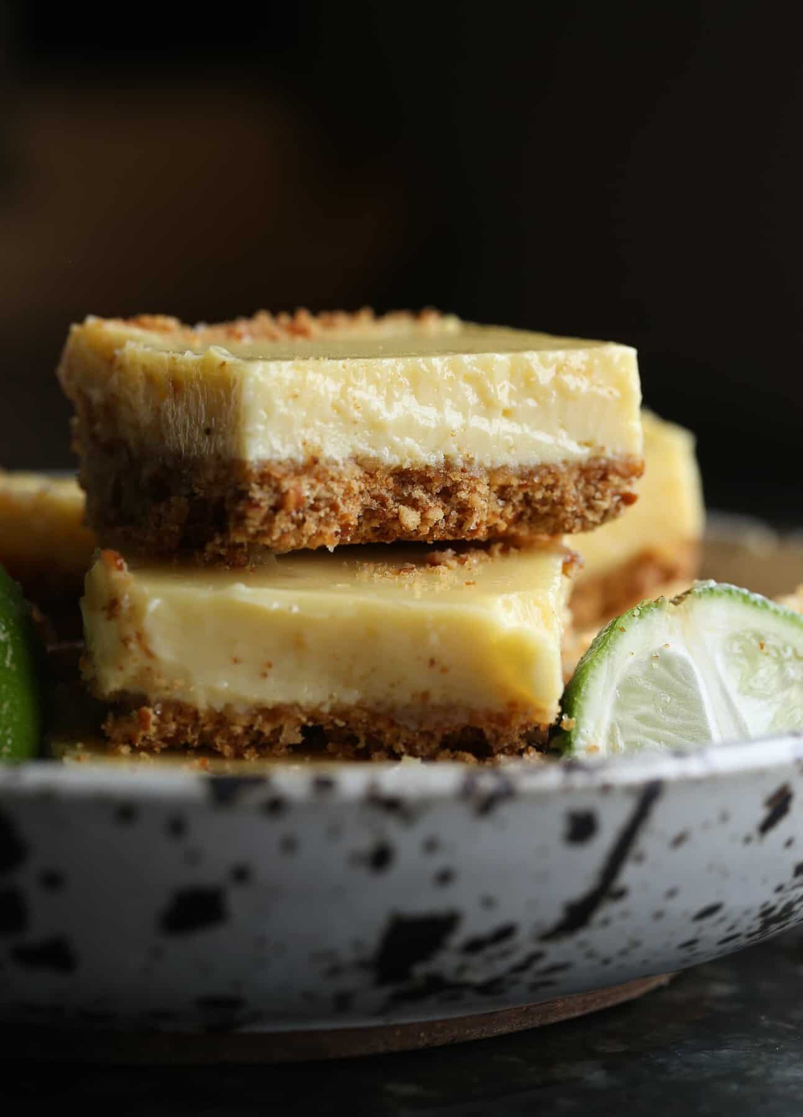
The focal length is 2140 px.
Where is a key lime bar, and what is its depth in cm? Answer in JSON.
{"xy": [346, 432], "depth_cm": 23.0}
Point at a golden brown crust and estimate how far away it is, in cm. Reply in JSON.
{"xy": [336, 502], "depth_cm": 22.9}
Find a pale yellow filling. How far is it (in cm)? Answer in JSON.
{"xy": [364, 393], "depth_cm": 23.0}
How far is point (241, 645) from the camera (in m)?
0.220
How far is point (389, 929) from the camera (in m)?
0.183
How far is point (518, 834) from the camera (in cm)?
18.2
